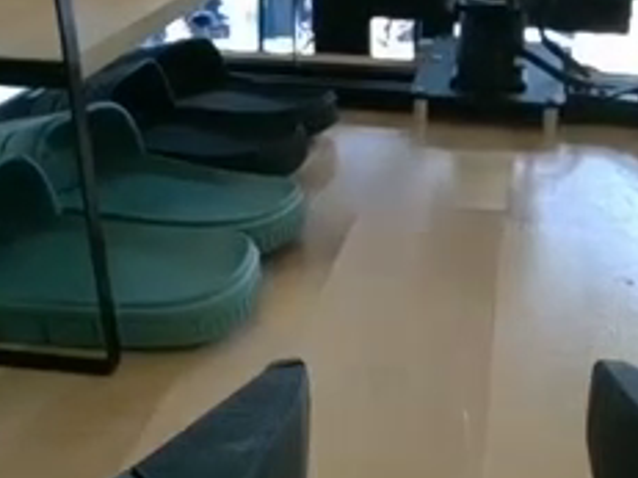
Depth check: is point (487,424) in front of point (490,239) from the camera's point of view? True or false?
True
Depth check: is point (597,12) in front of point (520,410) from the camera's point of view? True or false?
False
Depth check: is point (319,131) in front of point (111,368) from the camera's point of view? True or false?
False
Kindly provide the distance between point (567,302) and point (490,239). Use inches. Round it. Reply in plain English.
The distance is about 3 inches.
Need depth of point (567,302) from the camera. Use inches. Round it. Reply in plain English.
About 18 inches.
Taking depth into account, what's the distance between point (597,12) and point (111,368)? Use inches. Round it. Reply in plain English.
I'd say 29 inches.
